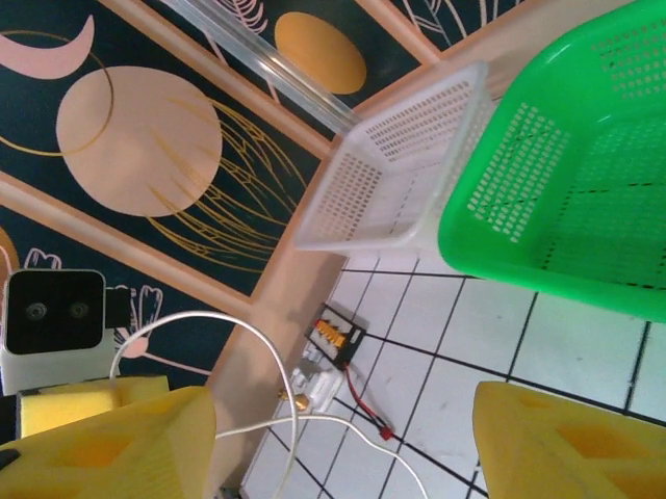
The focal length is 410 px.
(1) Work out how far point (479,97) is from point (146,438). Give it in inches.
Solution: 19.4 inches
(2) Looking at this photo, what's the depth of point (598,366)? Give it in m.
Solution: 0.321 metres
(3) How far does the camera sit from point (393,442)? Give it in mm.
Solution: 454 millimetres
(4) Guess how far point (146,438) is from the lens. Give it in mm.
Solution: 68 millimetres
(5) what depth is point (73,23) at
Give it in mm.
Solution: 635 millimetres
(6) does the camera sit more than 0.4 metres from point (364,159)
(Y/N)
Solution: Y
